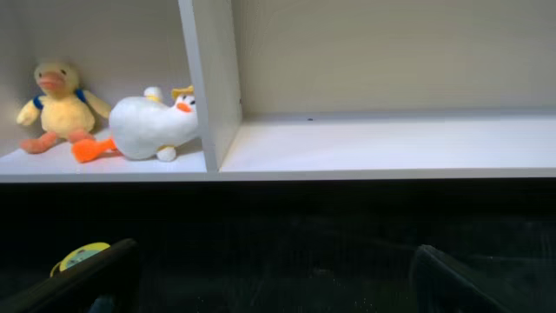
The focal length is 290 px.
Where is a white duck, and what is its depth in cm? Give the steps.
Location: (153, 127)
Edges: (134, 97), (135, 159)
Size in the image = sqrt((135 - 134)**2 + (159 - 97)**2) = 62 px
Actual size ~ 7.4 cm
Distance = focal length * actual size / size in the image = 290 * 7.4 / 62 = 34.6 cm
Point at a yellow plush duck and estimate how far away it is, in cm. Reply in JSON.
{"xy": [61, 107], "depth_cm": 39.7}
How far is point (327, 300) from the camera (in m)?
0.26
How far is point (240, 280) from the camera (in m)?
0.29
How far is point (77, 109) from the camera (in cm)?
40.8
